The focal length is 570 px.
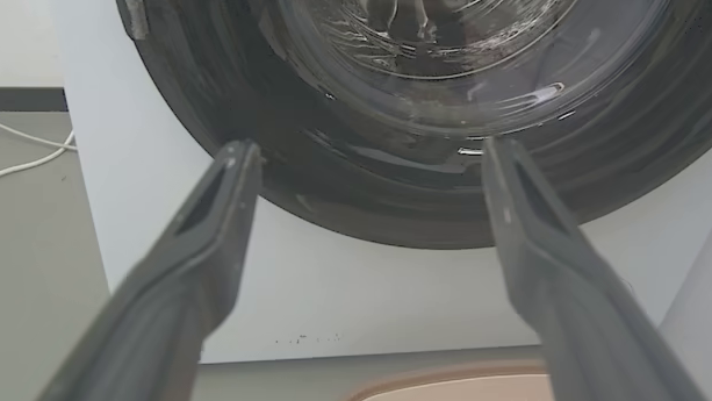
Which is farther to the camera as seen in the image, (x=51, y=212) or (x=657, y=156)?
(x=51, y=212)

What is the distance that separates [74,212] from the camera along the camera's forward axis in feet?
2.97

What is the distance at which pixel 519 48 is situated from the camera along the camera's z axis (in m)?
0.48

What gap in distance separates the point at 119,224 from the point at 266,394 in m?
0.27

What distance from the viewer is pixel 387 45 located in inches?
18.71

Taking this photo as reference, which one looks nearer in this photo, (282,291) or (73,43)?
(73,43)

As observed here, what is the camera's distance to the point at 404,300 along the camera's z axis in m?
0.63

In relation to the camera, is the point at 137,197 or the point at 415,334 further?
the point at 415,334

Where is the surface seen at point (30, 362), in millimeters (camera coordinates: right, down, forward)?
(-375, 185, 703)

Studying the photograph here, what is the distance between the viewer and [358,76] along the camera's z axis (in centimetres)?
46.9

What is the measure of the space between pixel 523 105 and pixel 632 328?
449 millimetres

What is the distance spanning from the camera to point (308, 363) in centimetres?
70.3

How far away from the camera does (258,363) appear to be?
0.70 metres

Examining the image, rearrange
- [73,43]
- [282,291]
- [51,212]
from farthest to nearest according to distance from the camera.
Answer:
1. [51,212]
2. [282,291]
3. [73,43]

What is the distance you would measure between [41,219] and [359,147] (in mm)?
639

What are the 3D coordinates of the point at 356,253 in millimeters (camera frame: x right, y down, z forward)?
(1, 51, 579)

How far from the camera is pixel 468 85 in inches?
19.50

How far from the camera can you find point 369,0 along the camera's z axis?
44.9cm

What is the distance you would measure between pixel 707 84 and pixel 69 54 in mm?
496

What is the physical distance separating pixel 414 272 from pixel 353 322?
0.10 m

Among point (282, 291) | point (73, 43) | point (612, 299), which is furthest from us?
point (282, 291)

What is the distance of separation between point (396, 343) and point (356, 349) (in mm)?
46

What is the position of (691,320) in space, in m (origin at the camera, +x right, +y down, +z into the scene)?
(0.448, 0.159, 0.758)
